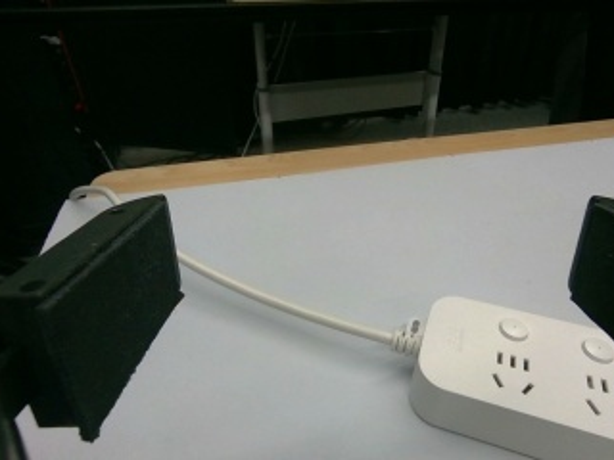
- please estimate depth for point (267, 395)
Report lengths in cm. Format: JSON
- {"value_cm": 22.9}
- Compared with point (223, 278), is point (165, 41) closer to the camera? Format: JSON
- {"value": false}
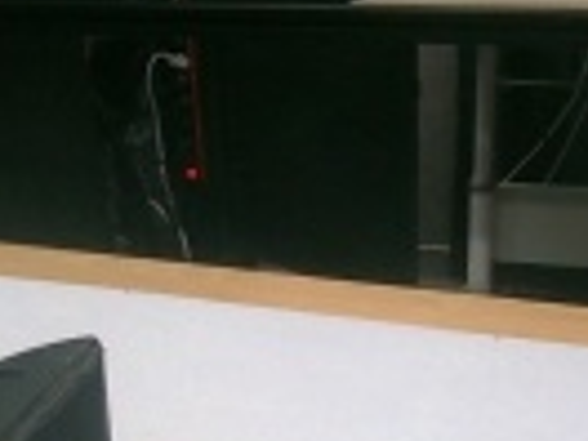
- please estimate depth for point (189, 371)
Report lengths in cm. Format: JSON
- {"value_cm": 43.5}
- Compared with point (104, 109), is point (416, 327) closer to the camera? Format: JSON
- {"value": true}
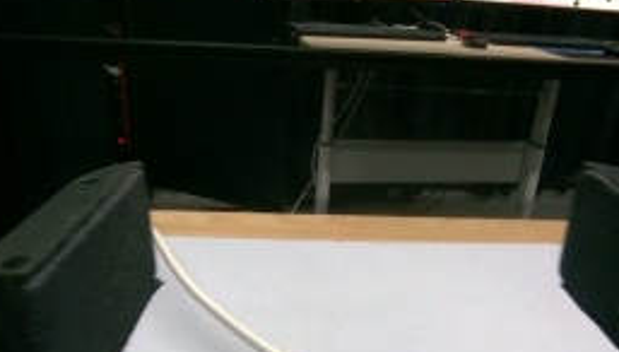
- please estimate depth for point (432, 25)
Report lengths in cm. Format: JSON
- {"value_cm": 184.4}
- Compared with point (593, 145), is point (362, 148) closer to the camera? Format: JSON
- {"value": true}
